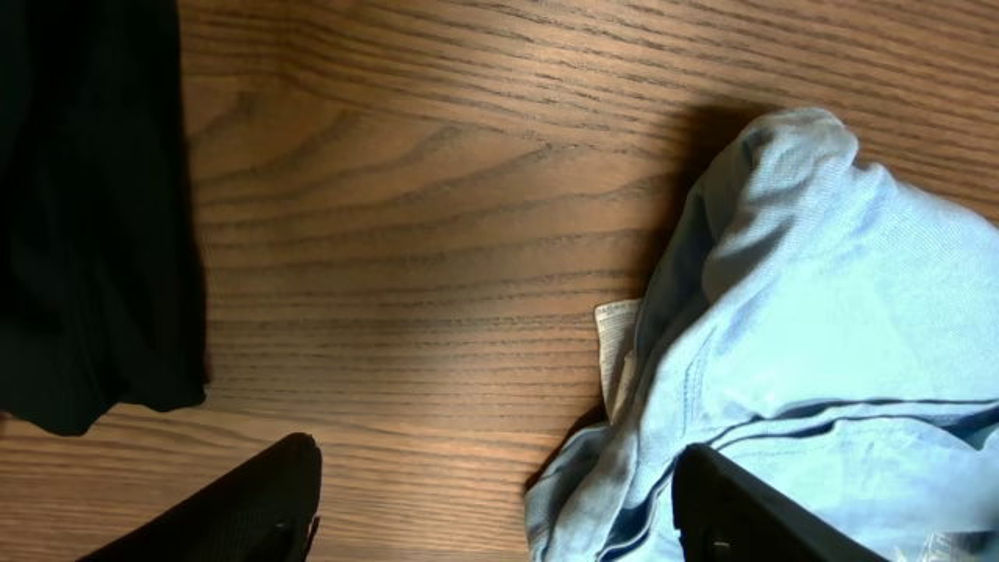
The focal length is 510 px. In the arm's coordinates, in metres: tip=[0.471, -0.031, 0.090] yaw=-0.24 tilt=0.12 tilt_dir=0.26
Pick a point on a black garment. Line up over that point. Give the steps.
Black garment: pixel (102, 297)
Where the gripper would land: (472, 274)
Error right in the image ≈ -0.111 m
Error up in the image ≈ 0.004 m
Image right, in the arm's axes = (cos(yaw), sin(yaw)) = (cos(-0.24), sin(-0.24)) = (0.971, -0.238)
Image up, in the arm's axes = (-sin(yaw), cos(yaw)) = (0.238, 0.971)
Move = error right × image right + error up × image up = -0.111 × (0.971, -0.238) + 0.004 × (0.238, 0.971) = (-0.107, 0.030) m
Target = tip + move = (0.471, -0.031) + (-0.107, 0.030) = (0.364, -0.001) m
Distance to move = √((-0.107)² + 0.030²) = 0.111 m
Lined up before the move (within 0.02 m)? 0.111 ≥ 0.02, so no
